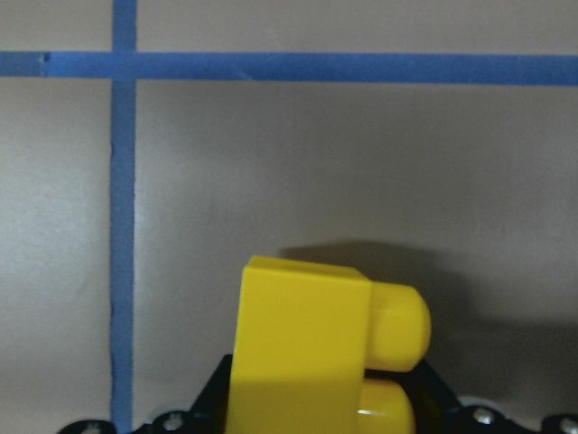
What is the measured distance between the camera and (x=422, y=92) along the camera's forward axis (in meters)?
0.158

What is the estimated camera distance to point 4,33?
0.176 meters

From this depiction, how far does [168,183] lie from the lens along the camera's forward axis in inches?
6.89

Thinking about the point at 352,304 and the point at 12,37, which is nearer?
the point at 352,304

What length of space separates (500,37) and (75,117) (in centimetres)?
17.2

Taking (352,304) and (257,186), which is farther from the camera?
(257,186)

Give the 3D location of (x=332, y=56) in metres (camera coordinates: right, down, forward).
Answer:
(0.015, -0.061, 0.161)

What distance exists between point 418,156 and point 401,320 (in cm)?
6.4

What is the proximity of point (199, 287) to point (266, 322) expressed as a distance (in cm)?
6.2

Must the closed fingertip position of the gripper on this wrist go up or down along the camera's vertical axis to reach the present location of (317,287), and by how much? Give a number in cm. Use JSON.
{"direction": "up", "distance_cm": 3.7}

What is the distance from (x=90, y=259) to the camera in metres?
0.183

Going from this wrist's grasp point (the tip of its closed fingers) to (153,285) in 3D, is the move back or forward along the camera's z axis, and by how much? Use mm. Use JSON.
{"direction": "forward", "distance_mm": 19}

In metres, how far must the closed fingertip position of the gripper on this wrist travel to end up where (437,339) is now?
0.047

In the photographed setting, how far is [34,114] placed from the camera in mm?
178

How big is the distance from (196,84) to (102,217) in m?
0.070

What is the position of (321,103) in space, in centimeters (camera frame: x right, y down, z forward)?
(1.1, -4.4, 16.4)

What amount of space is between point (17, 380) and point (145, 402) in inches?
2.45

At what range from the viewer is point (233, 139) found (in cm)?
17.0

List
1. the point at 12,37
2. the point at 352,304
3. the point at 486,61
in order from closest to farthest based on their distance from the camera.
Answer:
1. the point at 352,304
2. the point at 486,61
3. the point at 12,37

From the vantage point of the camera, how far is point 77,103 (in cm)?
17.6

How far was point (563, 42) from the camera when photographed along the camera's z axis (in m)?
0.150

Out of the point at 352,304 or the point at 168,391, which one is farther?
the point at 168,391

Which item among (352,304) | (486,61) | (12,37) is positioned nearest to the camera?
(352,304)

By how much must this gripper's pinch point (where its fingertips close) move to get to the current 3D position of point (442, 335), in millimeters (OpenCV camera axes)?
(47, -11, 4)

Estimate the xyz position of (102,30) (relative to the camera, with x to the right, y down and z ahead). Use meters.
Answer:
(-0.078, -0.076, 0.171)

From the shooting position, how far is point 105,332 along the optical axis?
185mm

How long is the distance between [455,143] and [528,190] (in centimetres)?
3.2
